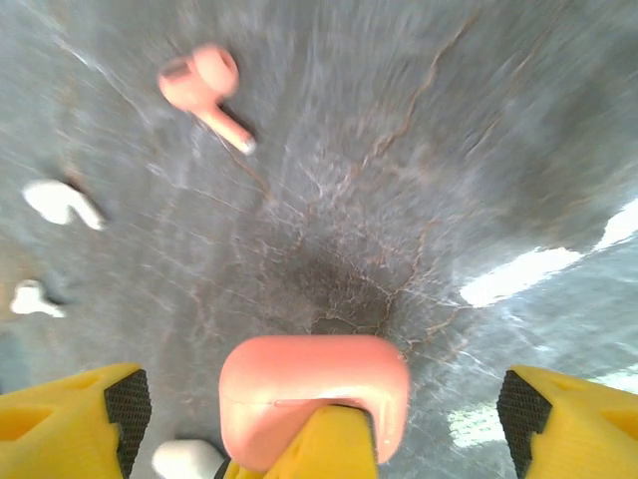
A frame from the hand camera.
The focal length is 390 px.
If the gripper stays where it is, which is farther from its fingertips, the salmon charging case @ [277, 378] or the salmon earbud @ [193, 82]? salmon earbud
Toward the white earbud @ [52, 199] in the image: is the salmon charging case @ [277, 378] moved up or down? up
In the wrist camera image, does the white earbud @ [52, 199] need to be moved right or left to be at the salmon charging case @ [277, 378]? right
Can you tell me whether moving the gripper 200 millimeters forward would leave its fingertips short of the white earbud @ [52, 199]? No
